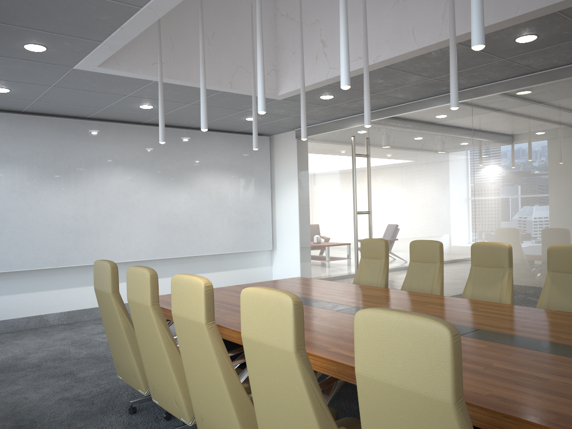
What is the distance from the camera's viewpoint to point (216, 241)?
10.0 metres

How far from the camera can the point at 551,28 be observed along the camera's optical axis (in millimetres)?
4839

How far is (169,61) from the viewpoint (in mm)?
6202

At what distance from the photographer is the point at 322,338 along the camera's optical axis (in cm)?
342

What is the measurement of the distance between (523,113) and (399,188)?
89.4 inches

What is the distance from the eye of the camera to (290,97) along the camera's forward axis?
7.45 m

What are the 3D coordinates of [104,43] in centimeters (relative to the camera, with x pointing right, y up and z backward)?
(-180, 169, -489)

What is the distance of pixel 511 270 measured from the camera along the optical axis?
5019mm

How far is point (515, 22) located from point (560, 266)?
7.60 feet

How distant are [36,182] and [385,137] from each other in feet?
19.0

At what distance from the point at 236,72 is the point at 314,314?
3913 millimetres

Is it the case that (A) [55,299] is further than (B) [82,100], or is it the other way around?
(A) [55,299]

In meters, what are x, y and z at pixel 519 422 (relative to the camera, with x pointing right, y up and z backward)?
(0.97, -0.86, -2.05)

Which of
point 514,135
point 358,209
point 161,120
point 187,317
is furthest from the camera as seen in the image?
point 358,209

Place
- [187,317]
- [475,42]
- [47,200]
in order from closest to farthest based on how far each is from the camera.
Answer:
[475,42], [187,317], [47,200]

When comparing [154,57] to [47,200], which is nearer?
[154,57]

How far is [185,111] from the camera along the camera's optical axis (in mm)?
8238

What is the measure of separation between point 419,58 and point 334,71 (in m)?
1.12

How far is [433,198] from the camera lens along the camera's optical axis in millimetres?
7745

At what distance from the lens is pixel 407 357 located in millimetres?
1720

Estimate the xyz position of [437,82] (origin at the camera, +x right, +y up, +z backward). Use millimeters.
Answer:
(2090, 1813, -6828)

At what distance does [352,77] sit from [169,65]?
234cm

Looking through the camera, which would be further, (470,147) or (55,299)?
(55,299)
